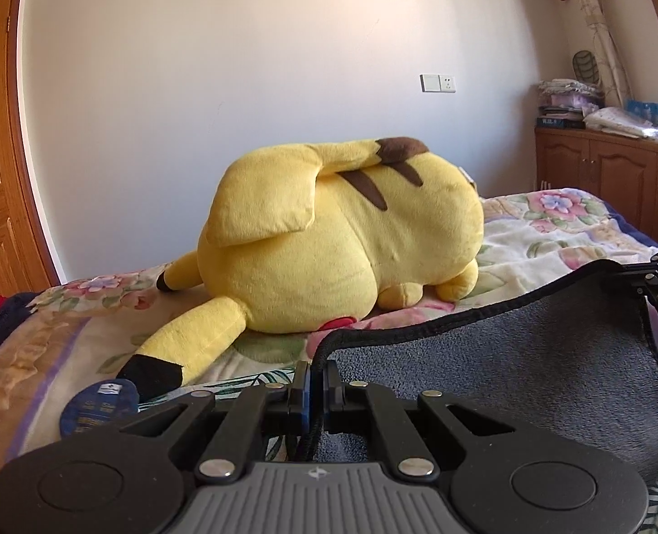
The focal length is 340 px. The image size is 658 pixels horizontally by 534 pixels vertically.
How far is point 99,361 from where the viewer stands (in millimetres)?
342

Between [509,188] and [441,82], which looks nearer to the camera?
[441,82]

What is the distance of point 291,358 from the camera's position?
0.325m

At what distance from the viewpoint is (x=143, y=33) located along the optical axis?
986 mm

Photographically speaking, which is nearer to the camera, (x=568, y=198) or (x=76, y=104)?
(x=568, y=198)

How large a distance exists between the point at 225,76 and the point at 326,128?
46.5cm

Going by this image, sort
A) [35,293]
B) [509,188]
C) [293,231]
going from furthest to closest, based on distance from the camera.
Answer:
[509,188]
[35,293]
[293,231]

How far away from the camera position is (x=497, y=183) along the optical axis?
1488 millimetres

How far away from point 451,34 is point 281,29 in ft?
2.497

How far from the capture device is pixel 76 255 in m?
1.257

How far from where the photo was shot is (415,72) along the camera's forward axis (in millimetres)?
1256

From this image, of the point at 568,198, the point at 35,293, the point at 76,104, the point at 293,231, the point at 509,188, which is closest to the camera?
the point at 293,231

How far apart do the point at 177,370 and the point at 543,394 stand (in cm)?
29.5

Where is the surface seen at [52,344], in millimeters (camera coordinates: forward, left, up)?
(353, 396, -103)

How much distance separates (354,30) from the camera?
1.154 metres

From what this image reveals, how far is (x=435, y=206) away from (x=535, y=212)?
46.4cm

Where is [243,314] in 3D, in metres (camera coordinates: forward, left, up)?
(0.348, 0.091, -0.049)

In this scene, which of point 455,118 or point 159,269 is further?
point 455,118

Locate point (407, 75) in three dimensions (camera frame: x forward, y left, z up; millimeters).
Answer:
(1256, -337, 827)

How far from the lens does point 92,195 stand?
1183 mm

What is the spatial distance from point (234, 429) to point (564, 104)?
1.799 meters

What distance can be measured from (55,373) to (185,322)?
21.2 centimetres

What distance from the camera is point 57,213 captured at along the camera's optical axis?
1.165 m
